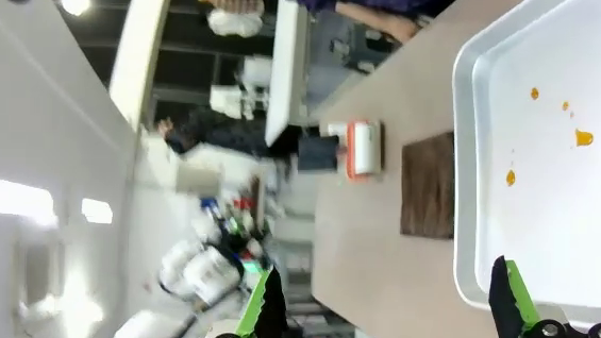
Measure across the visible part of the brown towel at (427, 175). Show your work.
Actual span ≈ 15.8 cm
Edge pixels: (427, 138), (427, 237)
Span in pixels = 237 - 138 = 99 px
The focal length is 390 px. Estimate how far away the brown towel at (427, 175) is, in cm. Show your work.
Depth = focal length · actual span / span in pixels = 390 · 15.8 / 99 = 62.2 cm
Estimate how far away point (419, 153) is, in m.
0.630
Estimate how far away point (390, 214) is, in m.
0.727
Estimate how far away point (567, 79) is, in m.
0.343
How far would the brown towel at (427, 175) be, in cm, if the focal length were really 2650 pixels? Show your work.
Depth = focal length · actual span / span in pixels = 2650 · 15.8 / 99 = 422.9 cm
